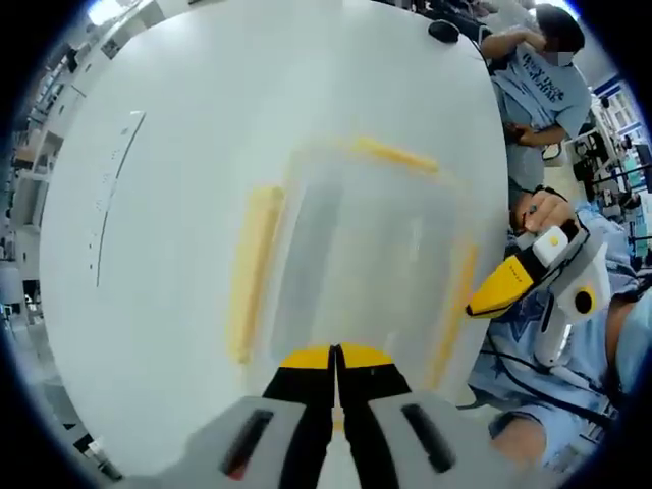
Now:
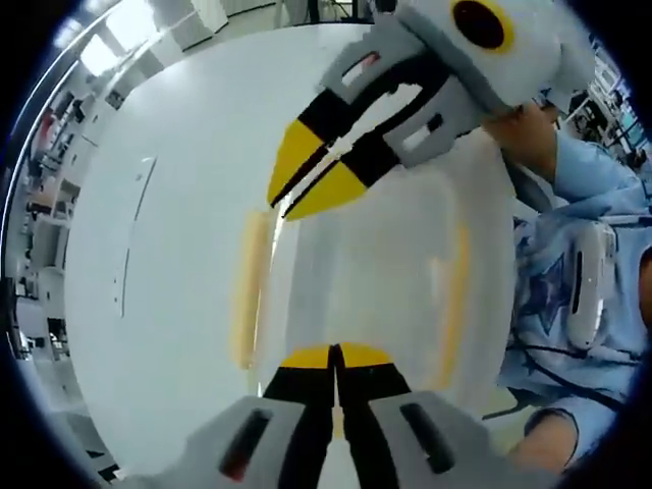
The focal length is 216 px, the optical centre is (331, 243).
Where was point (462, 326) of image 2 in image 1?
[449, 328]
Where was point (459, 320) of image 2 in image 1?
[448, 322]
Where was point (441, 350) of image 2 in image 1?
[430, 348]
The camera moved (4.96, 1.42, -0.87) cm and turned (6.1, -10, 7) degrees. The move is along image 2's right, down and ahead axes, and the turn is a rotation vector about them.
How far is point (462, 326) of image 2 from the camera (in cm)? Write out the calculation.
Same point in image 1: (449, 328)
Lens distortion: too large to triangulate
Estimated depth: about 18.0 cm
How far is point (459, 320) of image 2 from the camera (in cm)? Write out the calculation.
Same point in image 1: (448, 322)
Lens distortion: too large to triangulate
Estimated depth: about 18.2 cm
